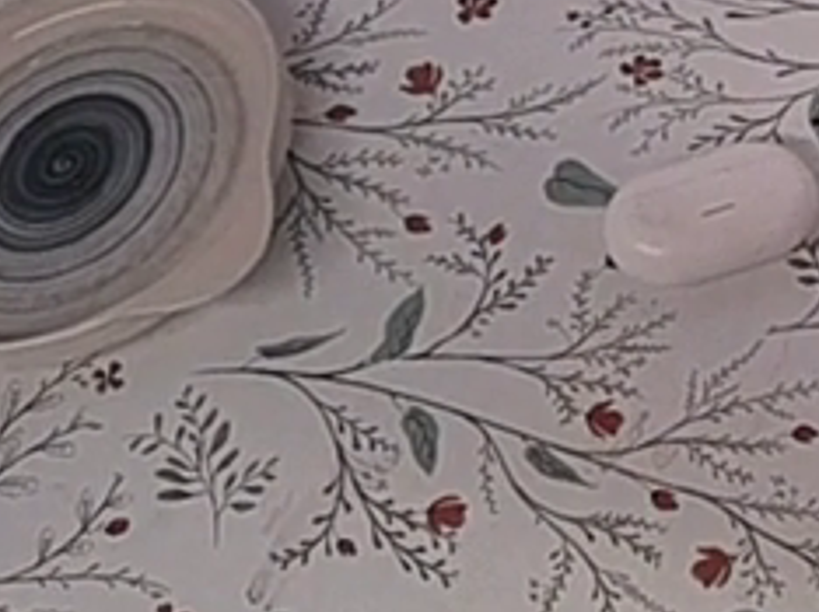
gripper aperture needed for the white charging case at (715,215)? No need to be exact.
4 centimetres
